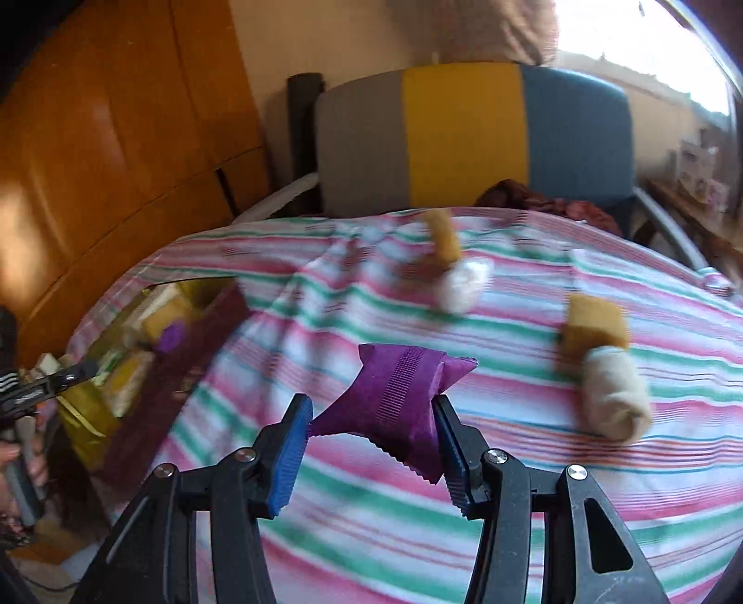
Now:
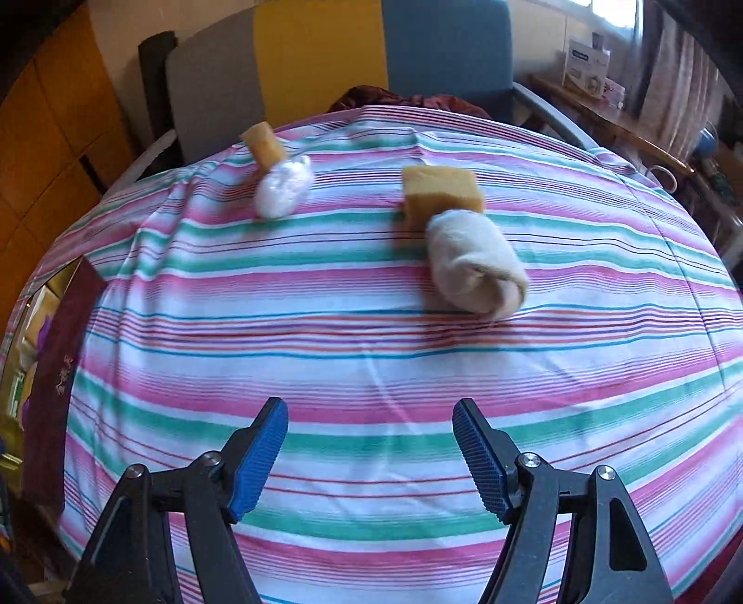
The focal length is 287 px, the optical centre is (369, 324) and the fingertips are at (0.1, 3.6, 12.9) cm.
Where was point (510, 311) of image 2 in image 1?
[633, 440]
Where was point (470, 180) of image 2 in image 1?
[619, 317]
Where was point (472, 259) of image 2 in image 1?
[622, 397]
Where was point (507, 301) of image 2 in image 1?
[635, 433]
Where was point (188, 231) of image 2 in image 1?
[359, 297]
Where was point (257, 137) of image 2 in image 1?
[440, 226]
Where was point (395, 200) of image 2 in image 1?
[556, 321]
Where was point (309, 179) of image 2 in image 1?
[484, 282]
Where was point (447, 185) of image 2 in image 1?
[605, 322]
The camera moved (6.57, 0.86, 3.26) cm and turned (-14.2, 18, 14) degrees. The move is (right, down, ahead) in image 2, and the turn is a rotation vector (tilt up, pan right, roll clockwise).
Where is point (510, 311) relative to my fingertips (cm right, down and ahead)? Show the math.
In image 1: (633, 440)
Lens distortion: too large to triangulate
Depth ~ 15.2 cm
Right of the camera ~ 8.2 cm
Down from the camera ~ -0.8 cm
Offset = (right, down, depth) - fingertips = (8.2, -0.8, 15.2) - (0.1, 3.6, 12.9) = (8.1, -4.4, 2.3) cm
If I closed now, would that point be between the fingertips? no
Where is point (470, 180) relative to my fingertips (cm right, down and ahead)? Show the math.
In image 1: (619, 317)
Lens distortion: too large to triangulate
Depth ~ 19.5 cm
Right of the camera ~ 7.9 cm
Down from the camera ~ -11.4 cm
Offset = (right, down, depth) - fingertips = (7.9, -11.4, 19.5) - (0.1, 3.6, 12.9) = (7.8, -15.0, 6.6) cm
If I closed now, would that point be between the fingertips? no
